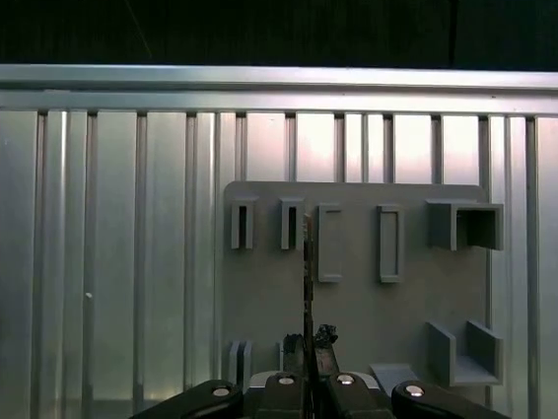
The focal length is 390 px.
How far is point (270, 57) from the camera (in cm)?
113.0
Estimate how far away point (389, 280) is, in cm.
29.4
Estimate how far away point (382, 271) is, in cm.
29.5
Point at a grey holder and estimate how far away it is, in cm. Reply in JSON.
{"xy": [478, 367], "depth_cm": 28.2}
